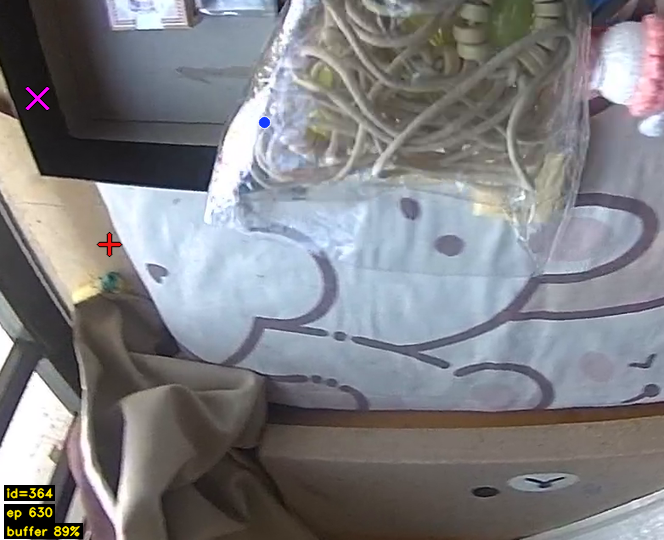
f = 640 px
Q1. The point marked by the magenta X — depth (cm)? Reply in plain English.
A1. Depth: 38.6 cm.

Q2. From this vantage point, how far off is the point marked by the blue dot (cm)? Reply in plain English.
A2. Looks like 13.5 cm.

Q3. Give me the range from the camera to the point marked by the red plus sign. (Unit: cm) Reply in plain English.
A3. Around 62.8 cm.

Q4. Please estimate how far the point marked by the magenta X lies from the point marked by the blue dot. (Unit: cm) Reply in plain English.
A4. Best guess: 32.2 cm.

